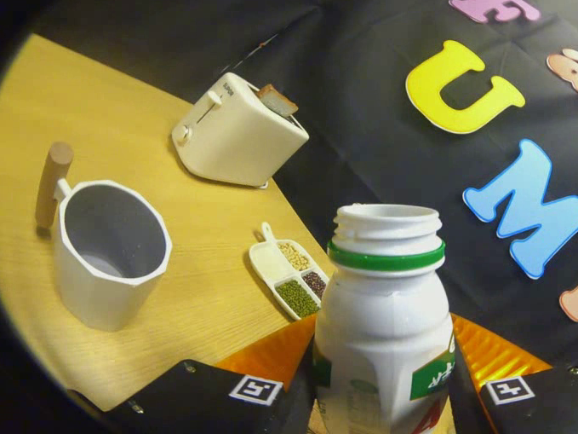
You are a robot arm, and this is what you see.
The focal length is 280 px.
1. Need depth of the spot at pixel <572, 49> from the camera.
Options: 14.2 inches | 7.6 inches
14.2 inches
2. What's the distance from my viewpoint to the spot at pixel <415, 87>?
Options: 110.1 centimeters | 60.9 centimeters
60.9 centimeters
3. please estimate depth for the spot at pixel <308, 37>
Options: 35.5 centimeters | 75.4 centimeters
75.4 centimeters
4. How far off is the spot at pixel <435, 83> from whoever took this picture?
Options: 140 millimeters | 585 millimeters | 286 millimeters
585 millimeters
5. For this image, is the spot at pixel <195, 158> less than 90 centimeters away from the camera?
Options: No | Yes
Yes
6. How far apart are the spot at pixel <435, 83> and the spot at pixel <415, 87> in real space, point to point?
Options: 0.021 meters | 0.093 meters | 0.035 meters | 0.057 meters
0.057 meters
